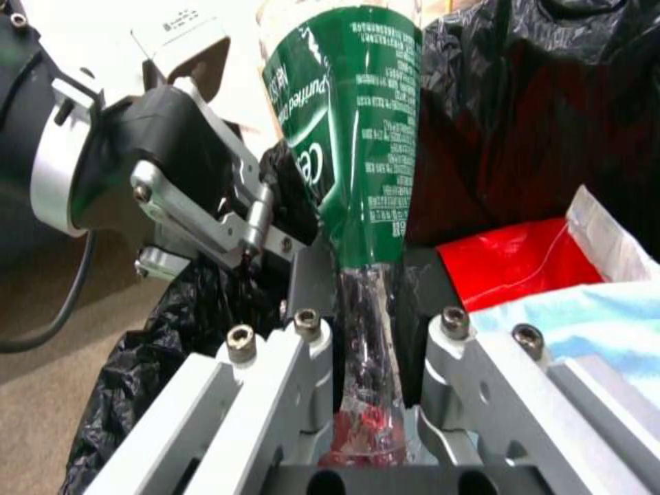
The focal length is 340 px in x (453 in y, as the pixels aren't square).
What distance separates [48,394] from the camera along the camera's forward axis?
63.4cm

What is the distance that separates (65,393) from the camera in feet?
2.06

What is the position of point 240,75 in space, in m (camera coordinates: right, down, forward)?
(-0.158, -0.229, 0.584)

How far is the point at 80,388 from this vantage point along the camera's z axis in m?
0.62

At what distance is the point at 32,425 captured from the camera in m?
0.60

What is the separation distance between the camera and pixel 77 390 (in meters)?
0.62

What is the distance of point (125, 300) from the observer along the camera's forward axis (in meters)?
0.75

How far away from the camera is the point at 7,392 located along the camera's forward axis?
2.171 ft

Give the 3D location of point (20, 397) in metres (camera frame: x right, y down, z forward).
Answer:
(-0.598, 0.214, 0.644)

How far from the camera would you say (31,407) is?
0.62 m

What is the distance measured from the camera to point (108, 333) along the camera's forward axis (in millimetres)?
698
